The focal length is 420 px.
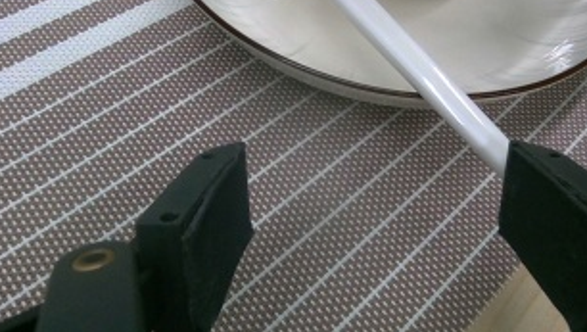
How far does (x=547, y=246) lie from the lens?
0.255 ft

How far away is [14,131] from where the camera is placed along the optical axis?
14.3cm

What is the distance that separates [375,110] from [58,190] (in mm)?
105

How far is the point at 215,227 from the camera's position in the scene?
0.08 meters

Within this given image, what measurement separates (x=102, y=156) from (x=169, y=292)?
8.3 cm

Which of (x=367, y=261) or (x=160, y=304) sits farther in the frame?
(x=367, y=261)

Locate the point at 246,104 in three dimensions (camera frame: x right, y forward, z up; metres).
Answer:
(-0.016, 0.148, 0.022)

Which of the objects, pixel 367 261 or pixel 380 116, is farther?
pixel 380 116

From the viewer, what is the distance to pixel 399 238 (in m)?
0.13

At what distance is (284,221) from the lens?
131 millimetres

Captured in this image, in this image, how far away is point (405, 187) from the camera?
136 millimetres

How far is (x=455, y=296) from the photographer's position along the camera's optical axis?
0.399 ft

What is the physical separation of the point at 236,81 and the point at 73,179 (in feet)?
0.20

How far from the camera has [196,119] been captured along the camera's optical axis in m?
0.15

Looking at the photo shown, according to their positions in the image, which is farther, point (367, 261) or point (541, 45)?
point (541, 45)

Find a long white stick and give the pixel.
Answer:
[390,45]

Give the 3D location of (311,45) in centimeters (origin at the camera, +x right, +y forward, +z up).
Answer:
(0.7, 15.0, 4.4)

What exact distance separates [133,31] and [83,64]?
0.071ft
